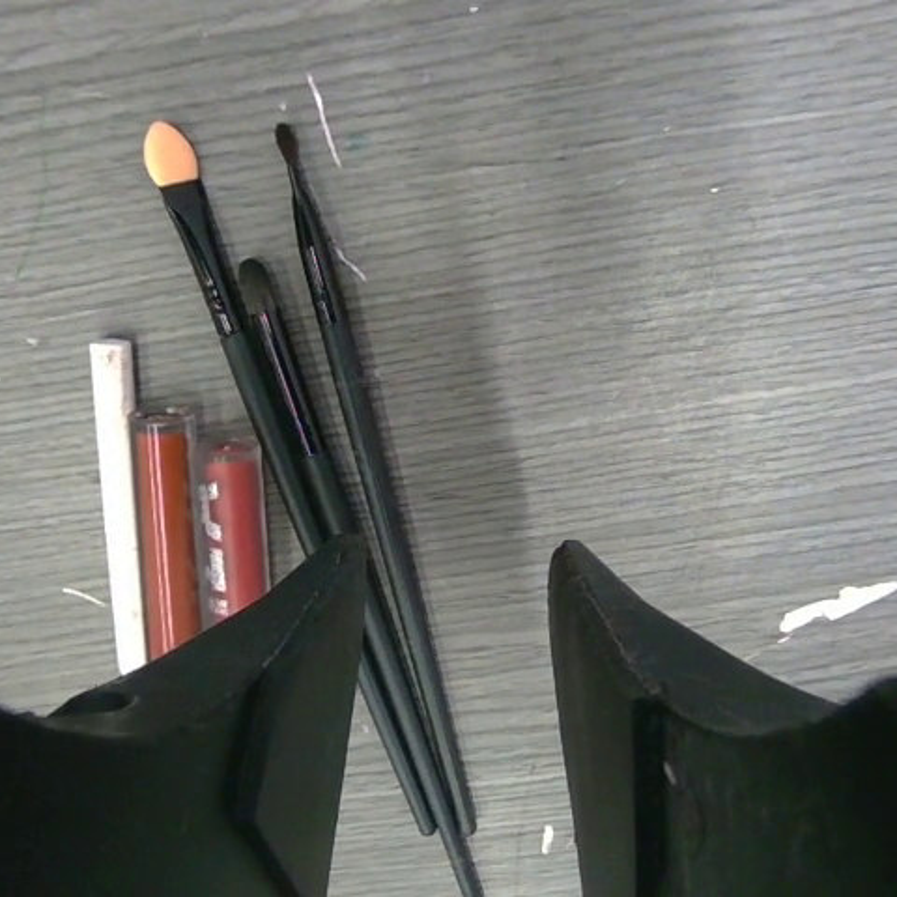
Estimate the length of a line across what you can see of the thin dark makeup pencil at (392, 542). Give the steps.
Real size ≈ 16.2 cm
Endpoints: (282, 124), (470, 834)
Size in pixels = √((470 − 282)² + (834 − 124)²) = 734 px
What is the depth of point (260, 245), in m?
0.157
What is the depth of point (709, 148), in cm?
15.3
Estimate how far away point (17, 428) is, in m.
0.167
